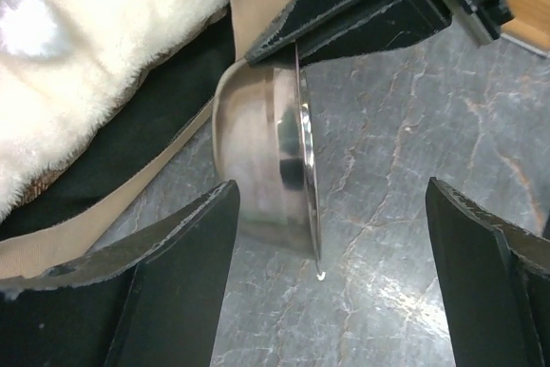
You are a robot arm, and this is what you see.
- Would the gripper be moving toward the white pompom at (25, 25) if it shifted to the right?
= No
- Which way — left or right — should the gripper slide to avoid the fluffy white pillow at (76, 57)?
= right
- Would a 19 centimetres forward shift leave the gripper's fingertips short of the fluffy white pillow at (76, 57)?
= No
